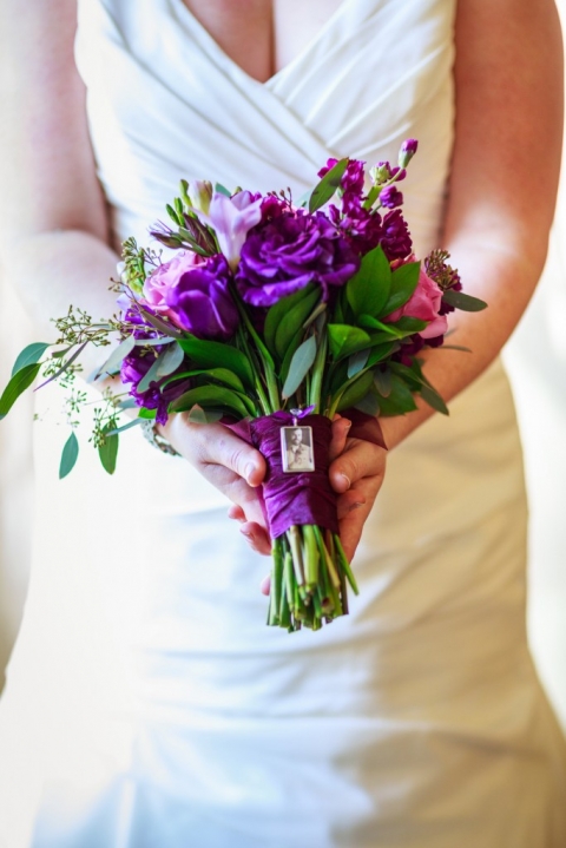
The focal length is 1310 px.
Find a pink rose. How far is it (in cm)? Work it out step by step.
Pixel: (423, 308)
Edges: (421, 267), (427, 337)
Apparent size = √((427 - 421)² + (337 - 267)²) = 70 px
True size ≈ 5.2 cm
Depth = focal length × true size / apparent size = 1310 × 5.2 / 70 = 97.3 cm
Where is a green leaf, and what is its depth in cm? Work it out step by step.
Pixel: (210, 400)
Edges: (173, 401), (244, 403)
Apparent size = √((244 - 173)² + (403 - 401)²) = 71 px
True size ≈ 5.2 cm
Depth = focal length × true size / apparent size = 1310 × 5.2 / 71 = 95.9 cm
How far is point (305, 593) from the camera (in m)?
0.90
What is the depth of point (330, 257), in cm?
90.2
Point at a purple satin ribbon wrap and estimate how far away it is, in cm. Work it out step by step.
Pixel: (307, 485)
Edges: (272, 538), (322, 415)
Apparent size = √((322 - 272)² + (538 - 415)²) = 133 px
True size ≈ 9.3 cm
Depth = focal length × true size / apparent size = 1310 × 9.3 / 133 = 91.6 cm
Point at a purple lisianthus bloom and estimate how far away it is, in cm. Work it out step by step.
Pixel: (294, 257)
Edges: (236, 274), (348, 243)
Apparent size = √((348 - 236)² + (274 - 243)²) = 116 px
True size ≈ 8.0 cm
Depth = focal length × true size / apparent size = 1310 × 8.0 / 116 = 90.3 cm
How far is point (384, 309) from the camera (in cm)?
94.9
